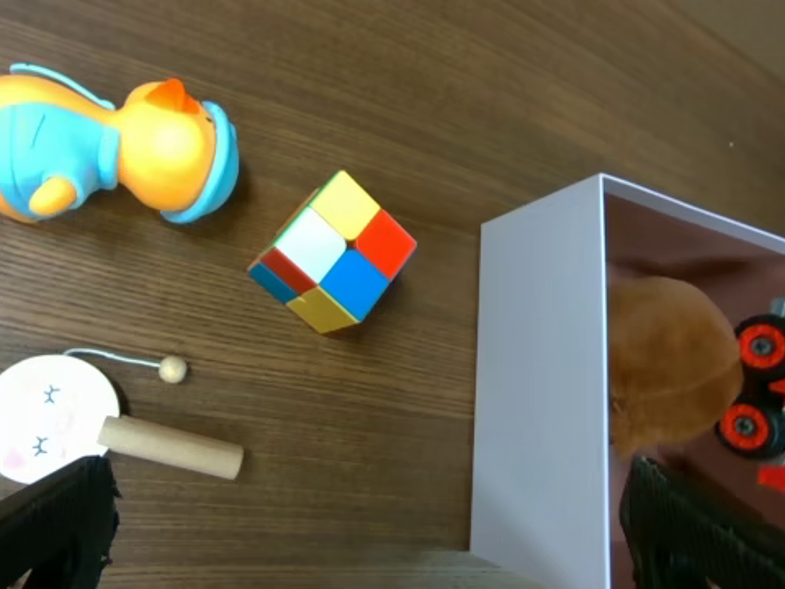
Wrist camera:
the small orange toy at <44, 148> side relative to gripper (left/right): left
Euclidean distance to the brown plush from fingertips (metres): 0.238
fingers to the small orange toy at <44, 148> forward along the approach axis (metres): 0.119
jaw tip to the colourful puzzle cube distance (metres): 0.143
the wooden handle approach depth from the jaw tips (metres): 0.097
